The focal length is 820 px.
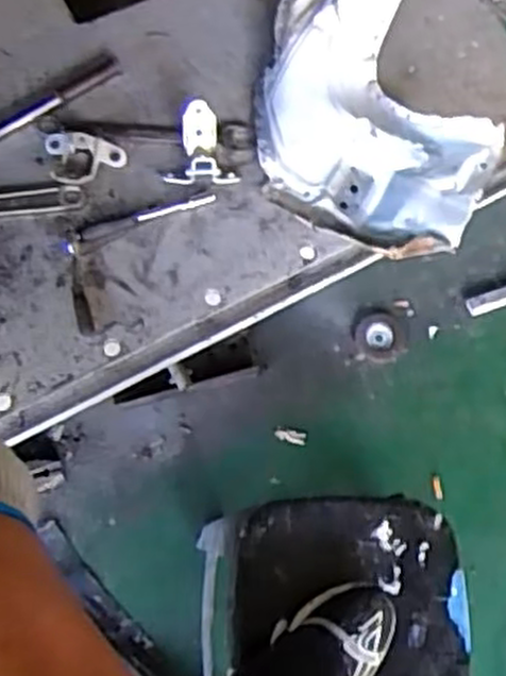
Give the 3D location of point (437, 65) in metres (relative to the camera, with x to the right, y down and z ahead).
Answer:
(0.286, -0.422, 1.266)

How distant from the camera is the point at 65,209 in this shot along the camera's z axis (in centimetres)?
109.8

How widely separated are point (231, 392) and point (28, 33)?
2.367 ft

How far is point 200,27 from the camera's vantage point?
1.23 metres

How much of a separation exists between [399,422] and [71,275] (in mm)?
769

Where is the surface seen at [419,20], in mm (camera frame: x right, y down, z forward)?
(260, -497, 1280)

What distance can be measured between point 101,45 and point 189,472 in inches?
29.76

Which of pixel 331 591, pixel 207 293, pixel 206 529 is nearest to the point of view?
pixel 331 591

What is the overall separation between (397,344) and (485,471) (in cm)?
29.5

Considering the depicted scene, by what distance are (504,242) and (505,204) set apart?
0.271 feet

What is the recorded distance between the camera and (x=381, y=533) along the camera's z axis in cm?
103.9

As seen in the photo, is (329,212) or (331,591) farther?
(329,212)

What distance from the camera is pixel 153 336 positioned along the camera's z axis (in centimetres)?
105.6

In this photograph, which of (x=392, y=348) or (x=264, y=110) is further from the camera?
(x=392, y=348)

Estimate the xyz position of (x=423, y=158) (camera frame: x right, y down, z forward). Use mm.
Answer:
(233, -244, 1115)

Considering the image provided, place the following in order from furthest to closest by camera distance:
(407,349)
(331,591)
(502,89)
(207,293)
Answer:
(407,349) → (502,89) → (207,293) → (331,591)

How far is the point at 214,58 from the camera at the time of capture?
1215 millimetres

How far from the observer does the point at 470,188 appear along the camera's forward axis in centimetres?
106.3

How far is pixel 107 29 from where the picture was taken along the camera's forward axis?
121.9 cm

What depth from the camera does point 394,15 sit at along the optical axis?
49.47 inches

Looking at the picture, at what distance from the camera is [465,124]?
3.610 ft

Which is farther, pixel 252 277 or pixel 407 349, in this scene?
pixel 407 349

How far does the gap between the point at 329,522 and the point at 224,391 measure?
0.58 metres
